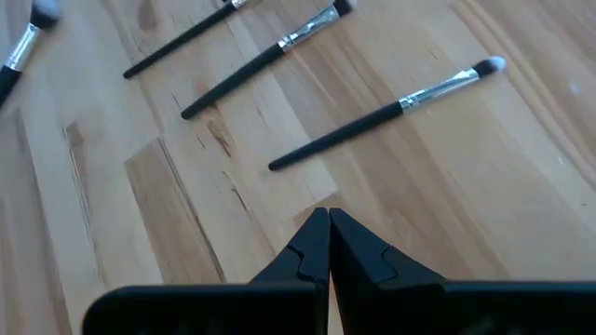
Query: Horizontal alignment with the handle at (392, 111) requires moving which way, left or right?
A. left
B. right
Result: B. right
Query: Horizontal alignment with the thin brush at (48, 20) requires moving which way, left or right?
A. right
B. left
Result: B. left
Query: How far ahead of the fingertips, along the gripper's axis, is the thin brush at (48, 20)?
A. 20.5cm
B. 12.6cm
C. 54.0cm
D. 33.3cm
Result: A. 20.5cm
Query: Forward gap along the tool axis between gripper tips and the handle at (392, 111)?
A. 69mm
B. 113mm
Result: A. 69mm
